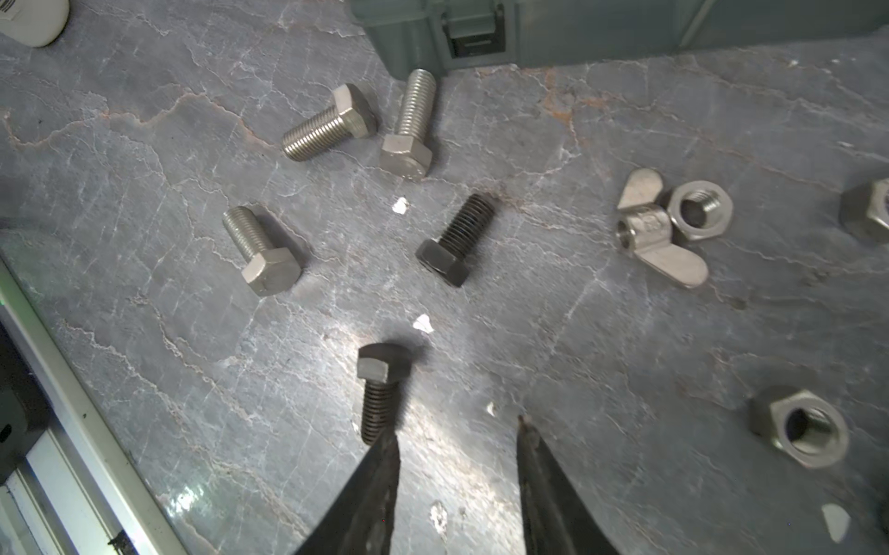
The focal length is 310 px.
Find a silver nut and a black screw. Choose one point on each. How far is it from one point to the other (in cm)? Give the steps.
Silver nut: at (794, 419), depth ≈ 12.2 cm
Black screw: at (442, 253), depth ≈ 13.7 cm
Difference in the image plane ≈ 15.1 cm
Depth difference = 13.7 − 12.2 = 1.5 cm
Straight-line distance = √(difference in the image plane² + depth difference²) = √(15.1² + 1.5²) = 15.2 cm
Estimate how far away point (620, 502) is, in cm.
13.4
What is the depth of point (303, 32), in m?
0.195
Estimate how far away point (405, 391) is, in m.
0.156
